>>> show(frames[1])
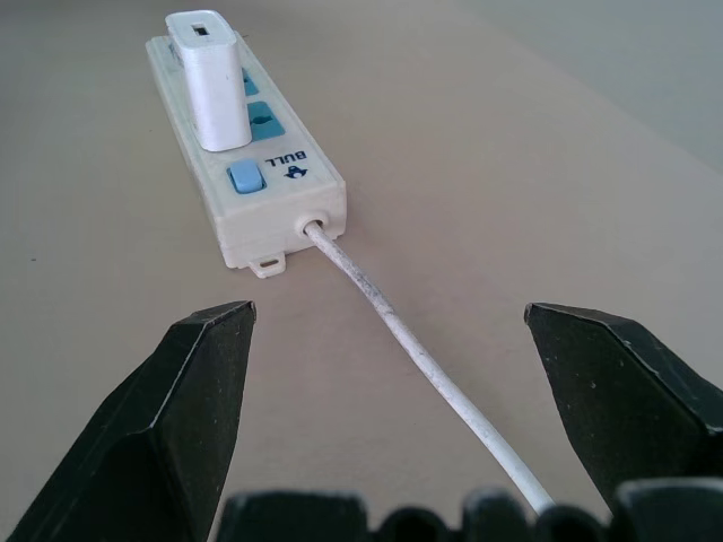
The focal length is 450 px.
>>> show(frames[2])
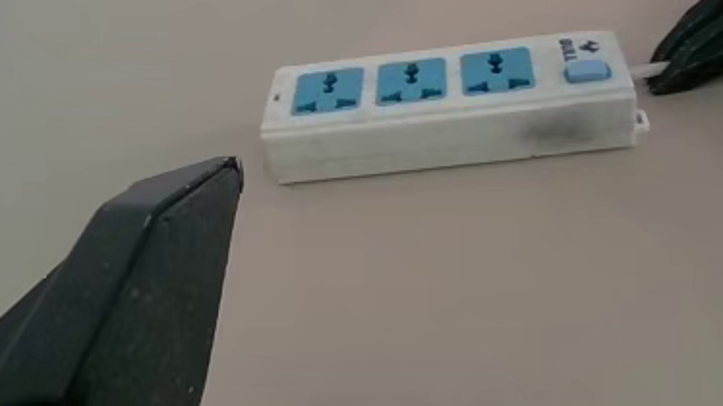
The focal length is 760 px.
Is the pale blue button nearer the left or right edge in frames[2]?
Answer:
right
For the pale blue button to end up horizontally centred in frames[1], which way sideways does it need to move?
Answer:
right
